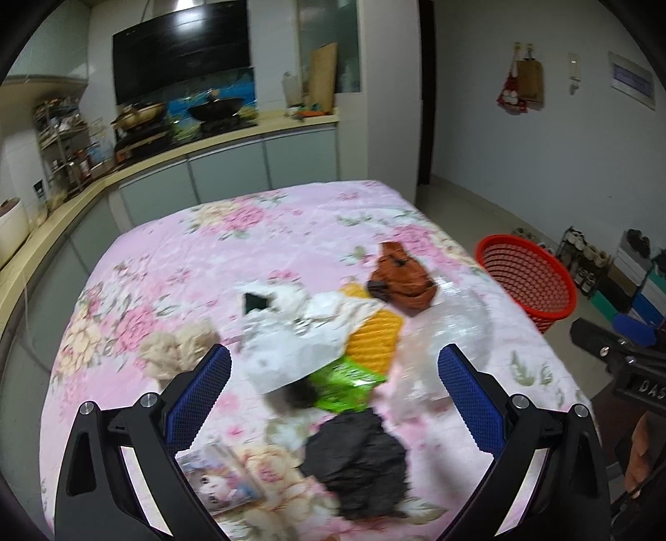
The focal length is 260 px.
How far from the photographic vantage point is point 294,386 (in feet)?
0.628

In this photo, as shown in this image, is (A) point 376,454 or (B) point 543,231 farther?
(B) point 543,231

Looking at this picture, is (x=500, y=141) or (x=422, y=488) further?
(x=500, y=141)

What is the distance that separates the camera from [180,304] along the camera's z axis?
28.9cm

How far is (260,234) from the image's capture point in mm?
402

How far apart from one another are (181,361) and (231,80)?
5.568 feet

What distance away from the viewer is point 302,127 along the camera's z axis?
1087mm

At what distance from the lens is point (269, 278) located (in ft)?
1.061

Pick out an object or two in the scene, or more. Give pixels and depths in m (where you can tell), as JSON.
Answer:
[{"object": "clear plastic bag", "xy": [450, 333]}, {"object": "black crumpled bag", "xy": [358, 462], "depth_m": 0.111}, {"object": "brown crumpled paper", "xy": [402, 281], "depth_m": 0.249}, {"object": "beige wad", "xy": [177, 348], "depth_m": 0.206}, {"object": "yellow foam net", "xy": [375, 337]}, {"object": "picture card", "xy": [221, 481], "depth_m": 0.132}]

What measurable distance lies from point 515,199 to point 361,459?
2.266 meters

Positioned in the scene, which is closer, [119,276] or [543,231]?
[119,276]

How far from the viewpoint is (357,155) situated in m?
1.102

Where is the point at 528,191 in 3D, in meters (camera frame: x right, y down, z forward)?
(1.542, -0.671, 1.495)

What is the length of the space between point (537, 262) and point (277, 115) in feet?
5.384

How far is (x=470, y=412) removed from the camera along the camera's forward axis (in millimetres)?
74

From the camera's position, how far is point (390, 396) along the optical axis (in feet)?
0.647

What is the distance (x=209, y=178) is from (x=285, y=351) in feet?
3.727

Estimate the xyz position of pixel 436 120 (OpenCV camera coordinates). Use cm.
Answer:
(101.6, -153.5, 202.8)
